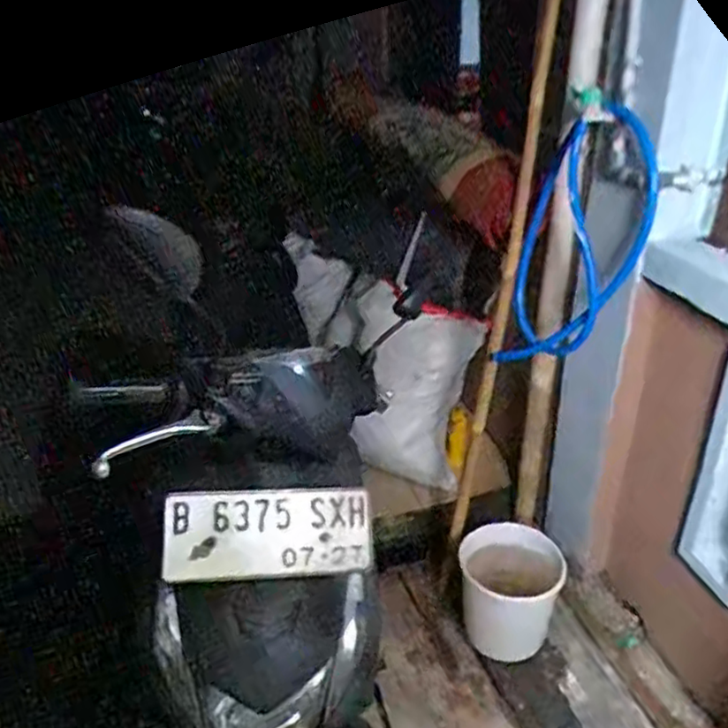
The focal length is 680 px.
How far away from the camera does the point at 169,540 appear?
882 mm

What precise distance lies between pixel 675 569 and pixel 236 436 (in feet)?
4.51

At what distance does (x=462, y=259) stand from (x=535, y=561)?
2.910 feet

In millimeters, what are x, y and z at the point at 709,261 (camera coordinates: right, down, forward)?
(688, -203, 1352)

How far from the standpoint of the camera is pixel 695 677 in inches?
66.07

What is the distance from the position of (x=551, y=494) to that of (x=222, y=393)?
144.0 cm

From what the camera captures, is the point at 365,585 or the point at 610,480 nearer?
the point at 365,585

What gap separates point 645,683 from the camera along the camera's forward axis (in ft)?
5.61

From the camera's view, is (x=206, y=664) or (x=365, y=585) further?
(x=365, y=585)

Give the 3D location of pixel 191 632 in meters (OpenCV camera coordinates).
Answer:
(-0.230, 0.357, 0.906)

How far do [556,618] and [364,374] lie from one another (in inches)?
44.24

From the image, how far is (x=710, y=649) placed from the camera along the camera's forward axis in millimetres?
1681

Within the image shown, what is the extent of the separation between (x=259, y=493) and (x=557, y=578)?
3.504ft

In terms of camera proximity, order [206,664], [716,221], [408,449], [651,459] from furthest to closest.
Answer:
[408,449] > [651,459] > [716,221] > [206,664]

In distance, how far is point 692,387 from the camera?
1592mm

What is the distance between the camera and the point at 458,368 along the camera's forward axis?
7.330ft

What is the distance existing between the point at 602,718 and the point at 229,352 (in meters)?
1.38

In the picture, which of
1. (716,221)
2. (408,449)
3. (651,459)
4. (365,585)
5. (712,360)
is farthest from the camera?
(408,449)

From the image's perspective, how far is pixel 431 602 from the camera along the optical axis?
1847 millimetres

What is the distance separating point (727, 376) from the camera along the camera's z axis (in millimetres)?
1294

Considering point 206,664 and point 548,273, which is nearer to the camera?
point 206,664

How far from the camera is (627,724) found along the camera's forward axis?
160.6 cm

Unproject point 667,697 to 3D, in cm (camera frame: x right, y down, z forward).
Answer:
(75.1, 82.6, 168.4)
